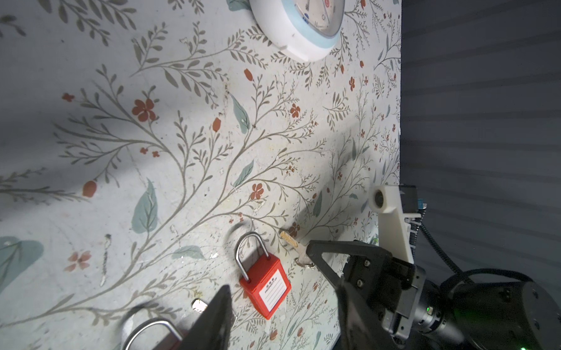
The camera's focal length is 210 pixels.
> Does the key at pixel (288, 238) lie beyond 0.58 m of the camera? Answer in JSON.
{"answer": false}
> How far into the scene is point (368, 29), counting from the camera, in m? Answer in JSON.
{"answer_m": 0.315}
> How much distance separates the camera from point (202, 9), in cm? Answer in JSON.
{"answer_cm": 14.8}
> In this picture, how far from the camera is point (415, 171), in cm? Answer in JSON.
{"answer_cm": 53.7}
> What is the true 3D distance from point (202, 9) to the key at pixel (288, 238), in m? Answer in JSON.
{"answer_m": 0.209}
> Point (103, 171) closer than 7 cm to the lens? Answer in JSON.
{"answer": false}
